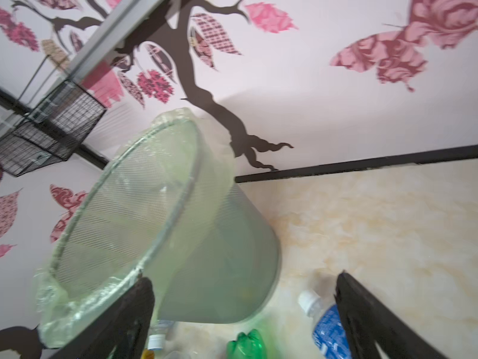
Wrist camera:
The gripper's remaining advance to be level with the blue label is 7.5 cm.
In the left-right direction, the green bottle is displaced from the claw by 0.4 cm right.
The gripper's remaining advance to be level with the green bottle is 9.8 cm.
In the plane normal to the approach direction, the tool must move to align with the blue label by 10.9 cm right and 19.9 cm down.
